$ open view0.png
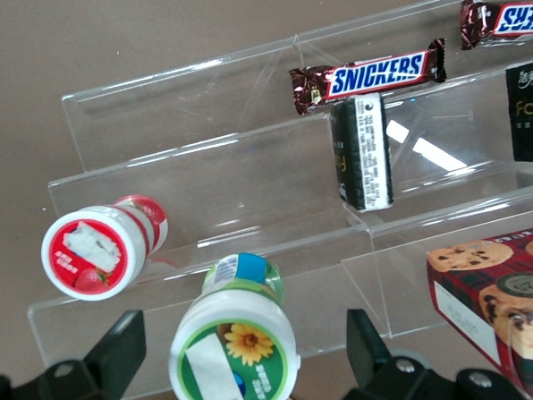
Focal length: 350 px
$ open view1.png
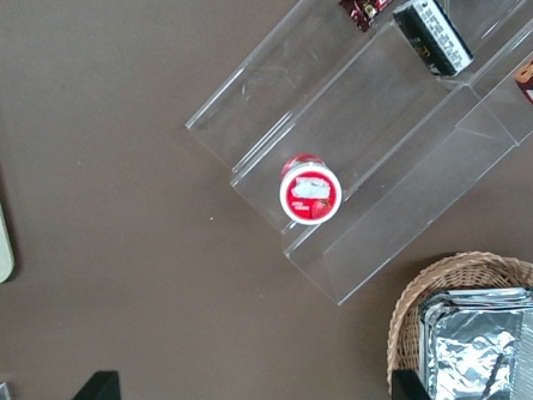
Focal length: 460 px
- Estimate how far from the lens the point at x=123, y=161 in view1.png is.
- 57.8 centimeters.
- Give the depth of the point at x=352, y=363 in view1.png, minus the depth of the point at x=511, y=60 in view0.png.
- 29.1 centimeters.
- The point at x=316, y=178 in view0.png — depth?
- 36.4 centimeters.
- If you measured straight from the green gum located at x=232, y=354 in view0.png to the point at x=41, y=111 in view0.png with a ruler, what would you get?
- 34.2 centimeters.
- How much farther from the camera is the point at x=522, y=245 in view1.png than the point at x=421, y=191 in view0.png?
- 23.5 centimeters.
